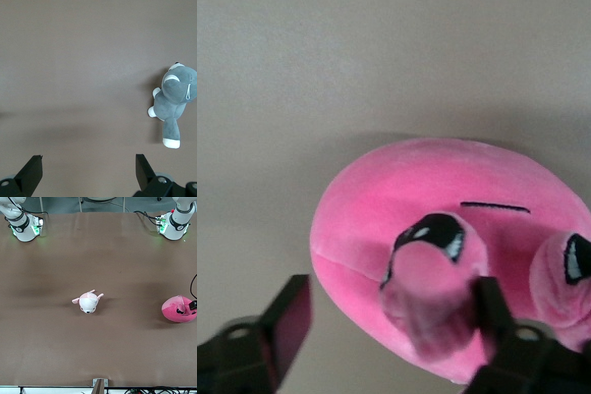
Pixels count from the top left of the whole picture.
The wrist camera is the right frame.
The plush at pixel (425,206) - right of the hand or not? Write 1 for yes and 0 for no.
1
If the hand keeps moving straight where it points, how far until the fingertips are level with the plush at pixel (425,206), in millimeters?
42 millimeters
